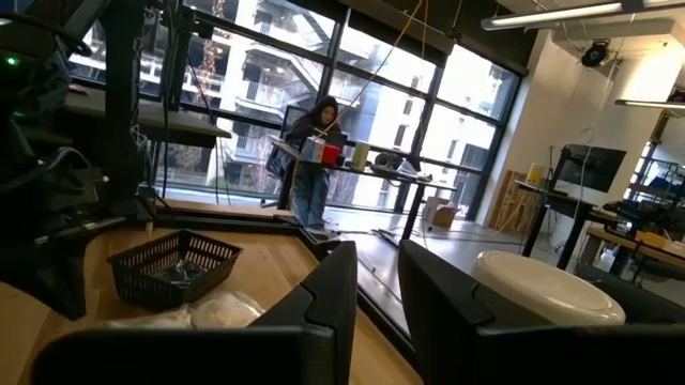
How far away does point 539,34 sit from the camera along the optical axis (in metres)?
4.417

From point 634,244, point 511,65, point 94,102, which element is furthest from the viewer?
point 511,65

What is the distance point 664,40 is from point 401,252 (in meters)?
5.081

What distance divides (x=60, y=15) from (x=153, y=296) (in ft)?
1.075

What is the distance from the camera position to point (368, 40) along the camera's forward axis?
3738 mm

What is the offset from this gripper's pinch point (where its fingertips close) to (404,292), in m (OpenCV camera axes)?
(0.004, 0.009, -0.013)

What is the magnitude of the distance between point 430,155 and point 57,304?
4434 millimetres

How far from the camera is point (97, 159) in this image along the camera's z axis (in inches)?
23.33

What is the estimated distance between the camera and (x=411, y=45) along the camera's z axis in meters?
3.884

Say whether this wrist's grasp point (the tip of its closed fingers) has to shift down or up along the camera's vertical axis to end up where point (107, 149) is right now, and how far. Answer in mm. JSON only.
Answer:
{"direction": "up", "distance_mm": 93}

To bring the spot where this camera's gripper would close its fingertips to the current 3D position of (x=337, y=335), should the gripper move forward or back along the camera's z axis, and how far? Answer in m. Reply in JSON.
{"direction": "back", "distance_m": 0.048}

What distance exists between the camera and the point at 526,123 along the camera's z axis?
181.59 inches

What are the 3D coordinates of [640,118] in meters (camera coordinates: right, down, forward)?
(3.533, -0.904, 4.180)

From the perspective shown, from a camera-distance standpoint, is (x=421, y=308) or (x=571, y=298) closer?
(x=421, y=308)

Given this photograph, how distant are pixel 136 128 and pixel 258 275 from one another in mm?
335

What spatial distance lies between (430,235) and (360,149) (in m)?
1.908

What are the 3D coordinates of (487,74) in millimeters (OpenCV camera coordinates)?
(1784, -1531, 4478)

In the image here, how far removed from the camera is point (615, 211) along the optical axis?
274.8 centimetres

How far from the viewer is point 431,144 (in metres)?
4.470

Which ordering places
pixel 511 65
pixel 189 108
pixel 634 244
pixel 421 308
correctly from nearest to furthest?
1. pixel 421 308
2. pixel 634 244
3. pixel 189 108
4. pixel 511 65

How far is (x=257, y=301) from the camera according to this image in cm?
51.7

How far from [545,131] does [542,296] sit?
5276 millimetres

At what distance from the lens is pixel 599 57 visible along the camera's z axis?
13.710ft

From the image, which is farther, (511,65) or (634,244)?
(511,65)

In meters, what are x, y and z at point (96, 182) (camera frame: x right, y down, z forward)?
(-0.232, -0.009, 0.315)

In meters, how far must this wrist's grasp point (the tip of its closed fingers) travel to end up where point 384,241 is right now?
3.578

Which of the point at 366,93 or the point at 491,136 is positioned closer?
the point at 366,93
